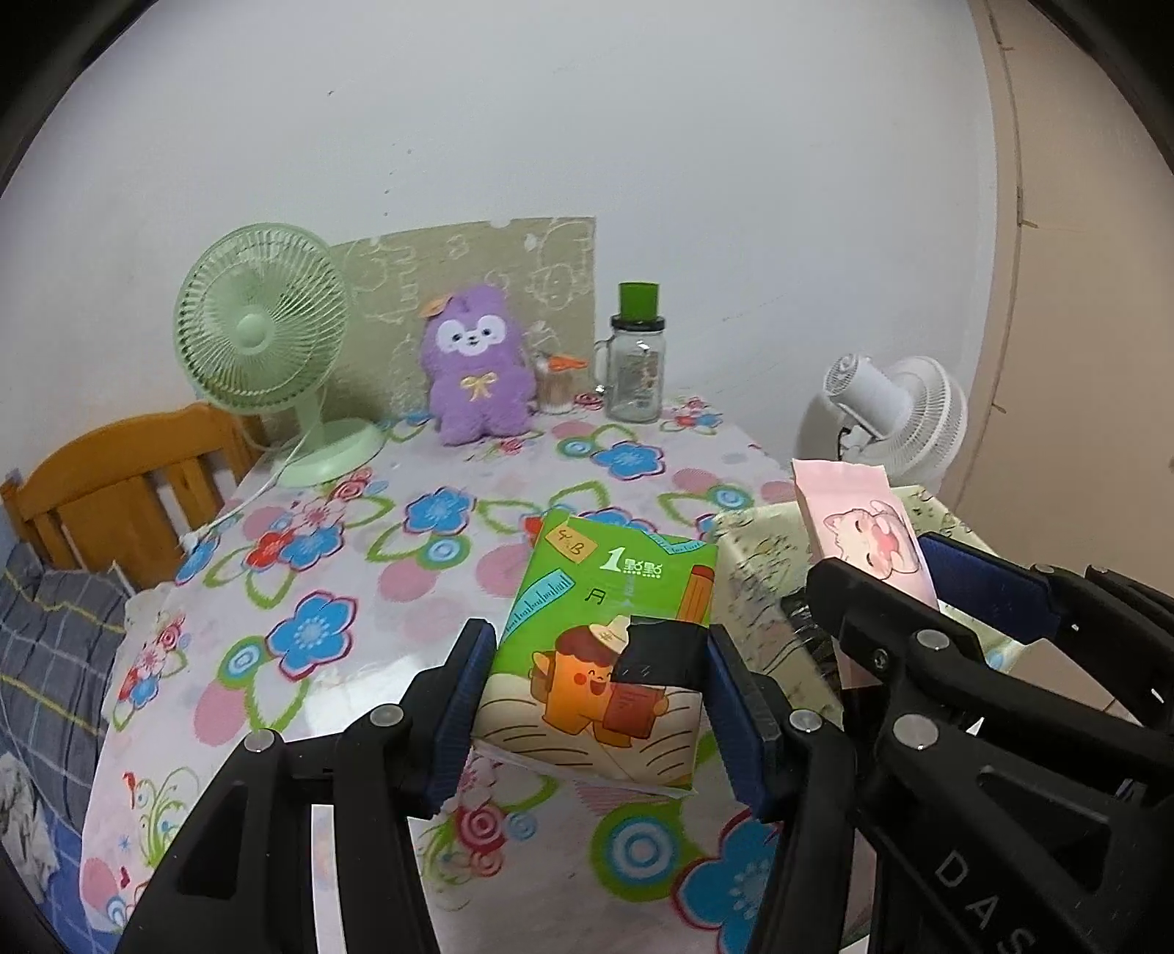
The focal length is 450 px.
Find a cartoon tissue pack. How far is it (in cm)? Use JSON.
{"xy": [601, 588], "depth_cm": 11.6}
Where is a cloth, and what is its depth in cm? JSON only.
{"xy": [303, 617], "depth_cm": 31.2}
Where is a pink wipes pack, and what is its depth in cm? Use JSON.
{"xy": [853, 518], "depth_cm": 11.9}
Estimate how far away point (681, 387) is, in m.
0.752
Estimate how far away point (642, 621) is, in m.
0.110
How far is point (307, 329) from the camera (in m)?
0.375
